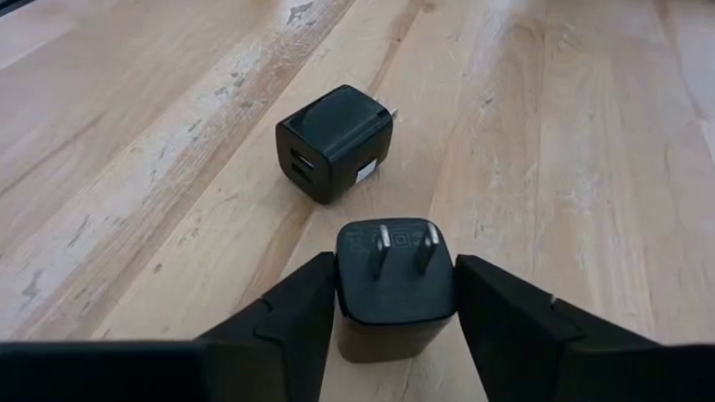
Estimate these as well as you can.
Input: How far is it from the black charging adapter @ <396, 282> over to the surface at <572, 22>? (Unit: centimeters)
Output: 29.3 cm
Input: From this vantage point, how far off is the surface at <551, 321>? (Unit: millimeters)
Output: 64 mm
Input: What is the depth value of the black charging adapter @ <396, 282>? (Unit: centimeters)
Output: 9.5 cm
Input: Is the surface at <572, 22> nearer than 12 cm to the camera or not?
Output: no
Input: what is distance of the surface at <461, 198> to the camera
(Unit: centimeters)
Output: 16.7 cm
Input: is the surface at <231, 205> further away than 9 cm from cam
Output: yes
